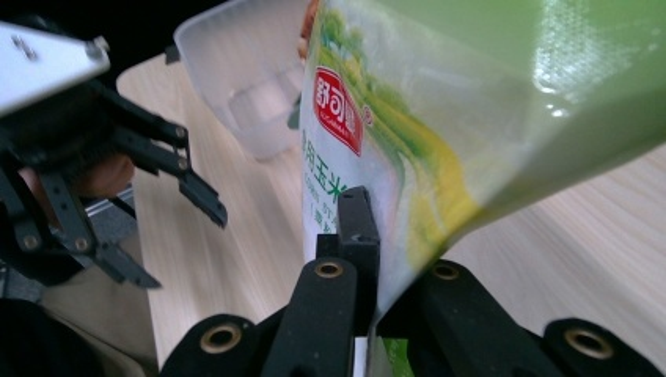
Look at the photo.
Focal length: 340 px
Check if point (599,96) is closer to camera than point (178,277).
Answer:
Yes
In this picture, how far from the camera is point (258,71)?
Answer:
The estimated depth of point (258,71) from the camera is 40.8 cm.
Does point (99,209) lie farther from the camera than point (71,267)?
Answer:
Yes
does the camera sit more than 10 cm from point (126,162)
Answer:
Yes
